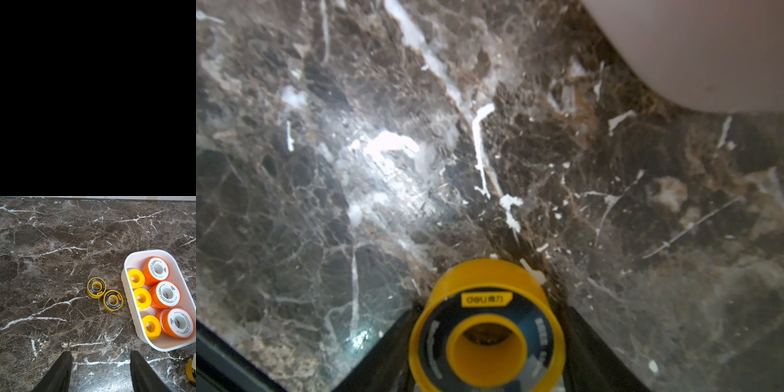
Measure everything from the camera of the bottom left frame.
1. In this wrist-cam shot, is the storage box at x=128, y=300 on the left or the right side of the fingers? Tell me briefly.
Relative to the end effector, the storage box at x=128, y=300 falls on the right.
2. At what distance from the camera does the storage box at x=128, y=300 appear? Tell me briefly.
The storage box at x=128, y=300 has a depth from the camera of 12.2 in.
